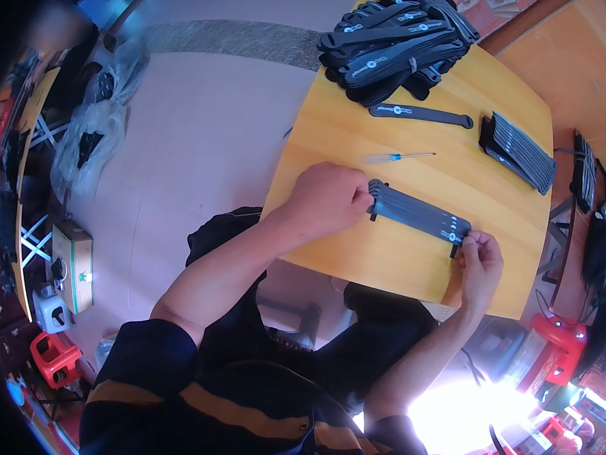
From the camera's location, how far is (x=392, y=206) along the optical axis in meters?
0.326

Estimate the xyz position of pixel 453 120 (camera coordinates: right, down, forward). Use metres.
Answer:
(0.257, -0.191, 0.314)

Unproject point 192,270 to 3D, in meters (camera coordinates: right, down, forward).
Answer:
(-0.144, 0.055, 0.276)

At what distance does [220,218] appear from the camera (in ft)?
1.336

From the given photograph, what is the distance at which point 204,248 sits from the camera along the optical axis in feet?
1.155

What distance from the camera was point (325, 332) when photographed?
0.838 meters

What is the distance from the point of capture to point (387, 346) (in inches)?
13.75

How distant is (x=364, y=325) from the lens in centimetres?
39.4

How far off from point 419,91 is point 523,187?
31.5cm

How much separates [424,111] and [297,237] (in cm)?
29.4

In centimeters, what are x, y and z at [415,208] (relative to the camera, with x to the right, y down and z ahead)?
(17.0, -2.9, 32.5)

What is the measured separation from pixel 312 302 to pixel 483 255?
665 mm

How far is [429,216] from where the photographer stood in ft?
1.065

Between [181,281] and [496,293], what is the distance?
2.071 ft

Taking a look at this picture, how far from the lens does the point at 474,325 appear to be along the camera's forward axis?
25.7 centimetres

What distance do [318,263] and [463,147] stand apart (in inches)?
12.53

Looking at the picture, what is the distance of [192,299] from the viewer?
26.8cm
